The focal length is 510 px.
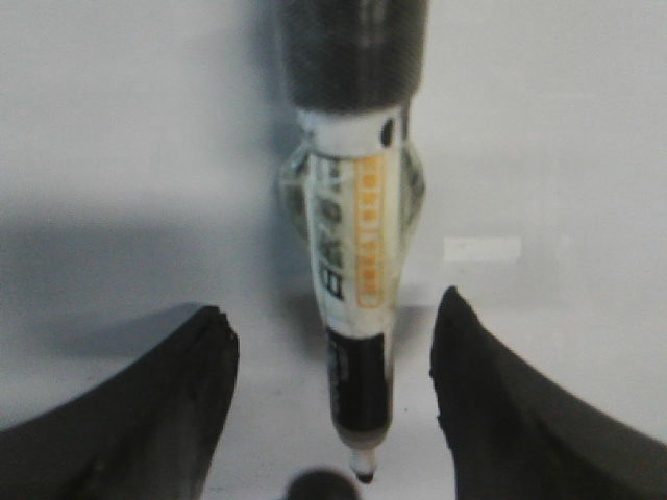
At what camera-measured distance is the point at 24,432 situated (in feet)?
0.228

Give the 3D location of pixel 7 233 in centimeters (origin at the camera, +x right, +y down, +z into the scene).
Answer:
(-7.4, 0.2, 11.7)

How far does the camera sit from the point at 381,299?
0.338ft

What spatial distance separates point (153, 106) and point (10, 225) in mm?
46

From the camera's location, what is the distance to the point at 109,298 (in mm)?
129

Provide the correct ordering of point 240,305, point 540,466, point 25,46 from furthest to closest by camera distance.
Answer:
point 240,305 > point 25,46 > point 540,466

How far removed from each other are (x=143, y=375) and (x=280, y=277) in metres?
0.047

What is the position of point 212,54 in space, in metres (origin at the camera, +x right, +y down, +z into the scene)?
(-0.024, -0.033, 0.099)

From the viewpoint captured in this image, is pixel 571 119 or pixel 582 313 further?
pixel 582 313

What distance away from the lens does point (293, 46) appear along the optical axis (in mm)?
82

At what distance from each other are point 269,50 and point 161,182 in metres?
0.038

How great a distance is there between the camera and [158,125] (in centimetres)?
10.6

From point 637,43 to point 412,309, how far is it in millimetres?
79

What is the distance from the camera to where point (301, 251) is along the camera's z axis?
0.125 metres

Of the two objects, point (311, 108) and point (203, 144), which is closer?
point (311, 108)

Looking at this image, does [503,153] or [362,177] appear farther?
[503,153]

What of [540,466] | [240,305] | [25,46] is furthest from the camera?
[240,305]

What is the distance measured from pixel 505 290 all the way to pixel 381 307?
4.7 cm

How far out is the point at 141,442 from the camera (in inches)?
3.03

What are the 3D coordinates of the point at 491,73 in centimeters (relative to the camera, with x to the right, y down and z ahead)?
(3.2, -3.1, 10.5)

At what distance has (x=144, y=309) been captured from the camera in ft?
0.431

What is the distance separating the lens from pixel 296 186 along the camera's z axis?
0.348 feet
